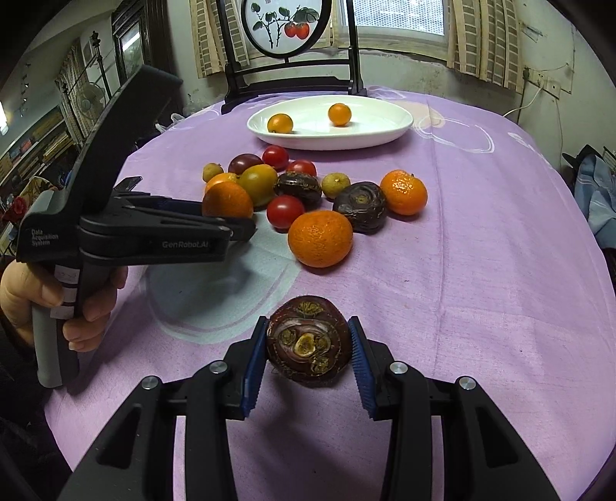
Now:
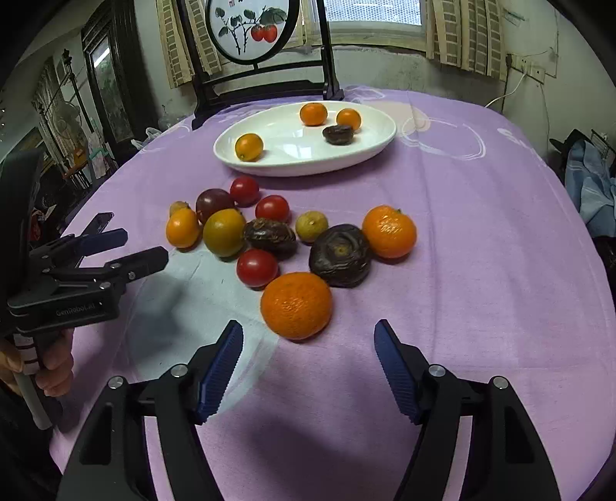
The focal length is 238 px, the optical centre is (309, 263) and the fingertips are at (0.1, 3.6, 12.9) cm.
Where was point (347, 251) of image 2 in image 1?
[367, 200]
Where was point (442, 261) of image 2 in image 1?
[449, 224]
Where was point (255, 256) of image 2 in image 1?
[285, 200]
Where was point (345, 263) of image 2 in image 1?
[364, 208]
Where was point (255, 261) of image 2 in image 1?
[285, 204]
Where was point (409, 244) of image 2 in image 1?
[420, 203]
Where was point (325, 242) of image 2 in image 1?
[348, 193]
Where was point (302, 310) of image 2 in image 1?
[327, 233]
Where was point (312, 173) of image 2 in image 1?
[336, 148]
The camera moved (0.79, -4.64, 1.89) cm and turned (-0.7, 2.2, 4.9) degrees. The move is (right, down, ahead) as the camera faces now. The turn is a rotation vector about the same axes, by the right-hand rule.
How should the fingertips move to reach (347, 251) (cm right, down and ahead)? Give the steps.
Same point in image 1: (367, 200)
Lens distortion: small
Corrected for the turn = (367, 200) rotated by (0.7, -2.2, -4.9) degrees = (352, 193)
Shift in y = 193 - 251 = -58 px
Pixels from centre = 193 - 263 = -70 px
Depth = (focal length × move down - pixels from centre × move ahead) / shift = (238 × (-4.64) - (-70) × 1.89) / (-58) = (-1104.32 - (-132.3)) / (-58) = -972.02 / (-58) = 16.8 cm
Right of the camera = (x - centre x) × depth / focal length = (347 - 309) × 16.8 / 238 = 2.7 cm
Down from the camera = (y - centre y) × depth / focal length = (251 - 263) × 16.8 / 238 = -0.8 cm
Offset = (right, down, depth) - fingertips = (2.7, -0.8, 16.8) - (0.1, 3.6, 12.9) = (2.6, -4.4, 3.9) cm
Is that point where the fingertips would close? no
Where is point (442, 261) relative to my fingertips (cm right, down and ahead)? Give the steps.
Same point in image 1: (449, 224)
Lens distortion: too large to triangulate
Depth by eye ≈ 16.6 cm
Right of the camera ≈ 10.5 cm
Down from the camera ≈ -0.1 cm
Offset = (right, down, depth) - fingertips = (10.5, -0.1, 16.6) - (0.1, 3.6, 12.9) = (10.4, -3.7, 3.7) cm
Is that point where the fingertips would close? no
